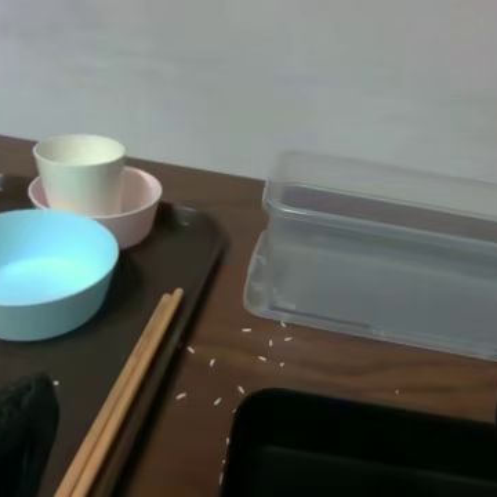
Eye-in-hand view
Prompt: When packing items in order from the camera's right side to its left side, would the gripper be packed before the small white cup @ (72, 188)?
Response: Yes.

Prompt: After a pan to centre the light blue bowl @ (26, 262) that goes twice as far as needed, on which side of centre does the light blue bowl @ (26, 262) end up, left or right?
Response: Right.

